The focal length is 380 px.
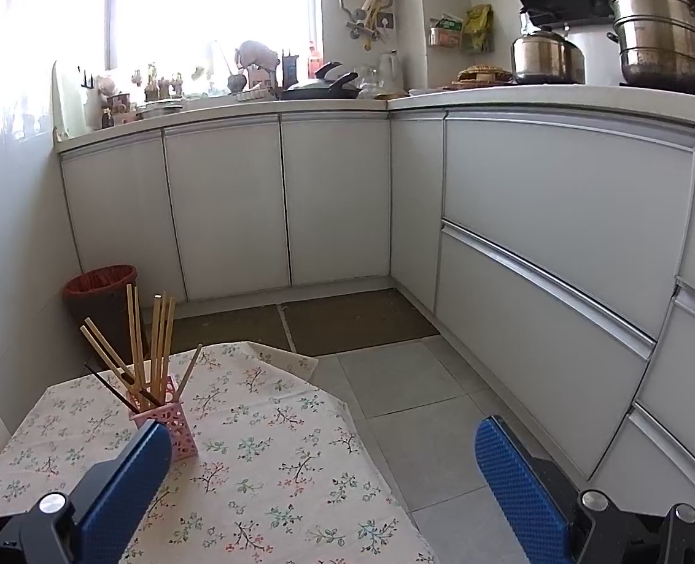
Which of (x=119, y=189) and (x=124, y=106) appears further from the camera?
(x=124, y=106)

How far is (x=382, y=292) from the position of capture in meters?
1.577

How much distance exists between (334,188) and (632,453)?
121.5 cm

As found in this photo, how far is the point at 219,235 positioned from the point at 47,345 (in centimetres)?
70.7

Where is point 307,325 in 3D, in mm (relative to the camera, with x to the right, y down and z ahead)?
(-143, 156, 1339)

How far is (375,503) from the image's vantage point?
1.316 ft

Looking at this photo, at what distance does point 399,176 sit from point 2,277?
4.254 ft

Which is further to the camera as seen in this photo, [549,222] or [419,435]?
[419,435]

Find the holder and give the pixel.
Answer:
(169, 425)

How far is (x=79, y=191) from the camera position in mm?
1071

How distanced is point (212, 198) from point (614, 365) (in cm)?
125.1

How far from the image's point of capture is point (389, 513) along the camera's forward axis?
1.272 feet

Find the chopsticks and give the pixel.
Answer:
(154, 348)

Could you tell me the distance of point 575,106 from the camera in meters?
0.526

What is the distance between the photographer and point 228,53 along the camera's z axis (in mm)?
1574

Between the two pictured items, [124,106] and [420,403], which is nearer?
[420,403]

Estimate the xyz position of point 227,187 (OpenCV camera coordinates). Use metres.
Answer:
(-0.410, -0.336, 1.242)

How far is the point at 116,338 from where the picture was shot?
3.439 feet

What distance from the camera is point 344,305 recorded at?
1.482 m
